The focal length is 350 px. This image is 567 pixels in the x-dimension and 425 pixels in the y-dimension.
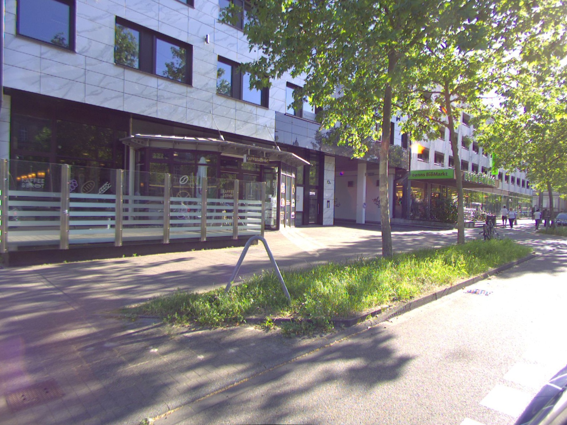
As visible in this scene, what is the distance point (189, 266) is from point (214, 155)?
6.90 m

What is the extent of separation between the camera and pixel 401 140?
26.1 meters

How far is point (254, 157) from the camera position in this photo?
568 inches

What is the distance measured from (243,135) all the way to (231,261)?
992 cm

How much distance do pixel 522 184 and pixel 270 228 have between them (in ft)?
211

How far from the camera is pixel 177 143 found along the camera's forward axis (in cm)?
1312

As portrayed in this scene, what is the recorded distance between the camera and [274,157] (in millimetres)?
15738

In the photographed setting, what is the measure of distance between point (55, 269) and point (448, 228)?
70.3ft

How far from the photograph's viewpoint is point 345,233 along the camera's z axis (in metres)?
16.2

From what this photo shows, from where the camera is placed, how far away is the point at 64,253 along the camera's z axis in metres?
7.80

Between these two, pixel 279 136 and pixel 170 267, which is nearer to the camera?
pixel 170 267

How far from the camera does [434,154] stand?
1429 inches

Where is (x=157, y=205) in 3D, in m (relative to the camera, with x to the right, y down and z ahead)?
(-3.32, -0.18, 9.21)

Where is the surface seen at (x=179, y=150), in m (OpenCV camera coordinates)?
(-3.92, -2.25, 13.13)

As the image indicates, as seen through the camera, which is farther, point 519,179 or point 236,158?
point 519,179

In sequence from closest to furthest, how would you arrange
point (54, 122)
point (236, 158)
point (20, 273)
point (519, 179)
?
point (20, 273), point (54, 122), point (236, 158), point (519, 179)

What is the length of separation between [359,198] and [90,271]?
20.9 metres

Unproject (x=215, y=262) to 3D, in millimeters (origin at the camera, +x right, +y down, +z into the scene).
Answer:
(-1570, 1116, 8072)

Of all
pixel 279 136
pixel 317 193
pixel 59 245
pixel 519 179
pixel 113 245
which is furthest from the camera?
pixel 519 179

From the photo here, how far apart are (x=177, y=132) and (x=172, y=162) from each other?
85.2 inches

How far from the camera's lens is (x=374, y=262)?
722 centimetres

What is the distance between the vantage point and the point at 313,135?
19019mm

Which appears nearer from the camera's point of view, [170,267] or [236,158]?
[170,267]
